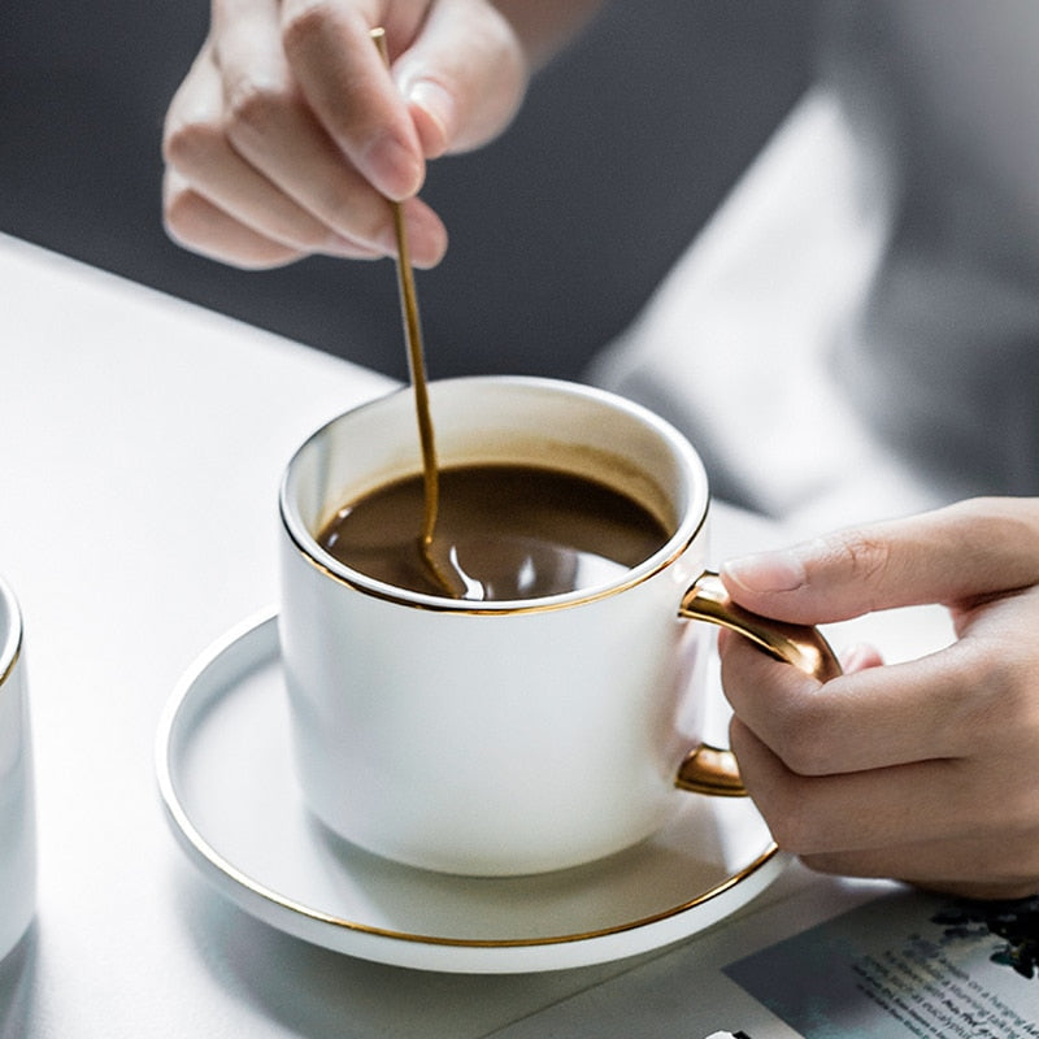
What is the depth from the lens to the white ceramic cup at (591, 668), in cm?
62.6
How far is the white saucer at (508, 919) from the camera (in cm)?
63.7
